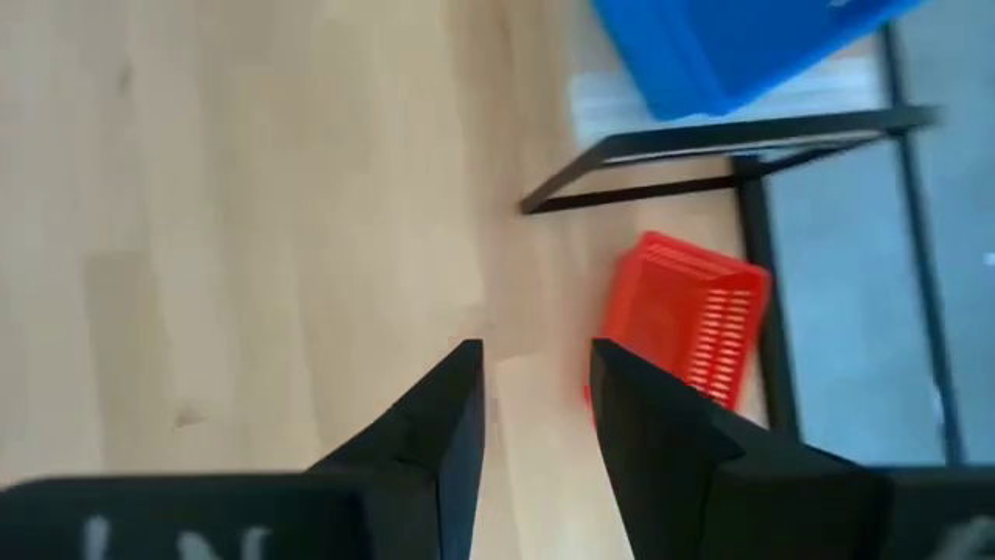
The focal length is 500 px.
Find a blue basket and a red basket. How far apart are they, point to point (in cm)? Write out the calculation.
Blue basket: at (695, 63), depth ≈ 23.6 cm
Red basket: at (689, 294), depth ≈ 44.5 cm
Offset in the image plane ≈ 14.1 cm
Depth offset = 44.5 − 23.6 = 20.9 cm
Straight-line distance = √(offset in the image plane² + depth offset²) = √(14.1² + 20.9²) = 25.2 cm
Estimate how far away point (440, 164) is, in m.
0.41
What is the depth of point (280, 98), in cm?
39.1
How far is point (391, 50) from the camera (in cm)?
40.9
